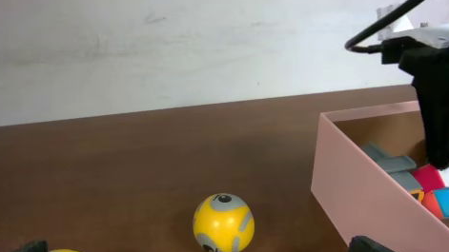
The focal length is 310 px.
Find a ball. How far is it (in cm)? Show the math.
Location: (223, 220)
Endpoints: (193, 224), (254, 224)
Apparent size = 254 - 193 = 61 px
Physical size ≈ 5.5 cm
Distance from the camera = focal length × physical size / apparent size = 310 × 5.5 / 61 = 28.0 cm
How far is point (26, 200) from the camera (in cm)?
40.7
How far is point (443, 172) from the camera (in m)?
0.276
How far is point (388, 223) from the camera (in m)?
0.234
